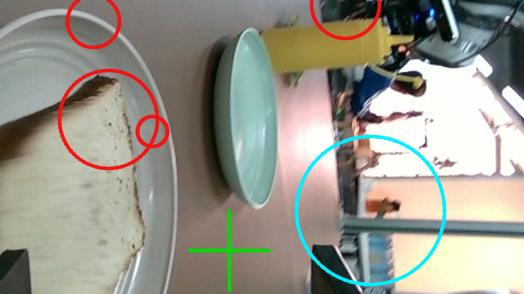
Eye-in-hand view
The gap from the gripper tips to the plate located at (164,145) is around 15 centimetres.
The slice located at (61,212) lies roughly 8 centimetres from the fingertips.
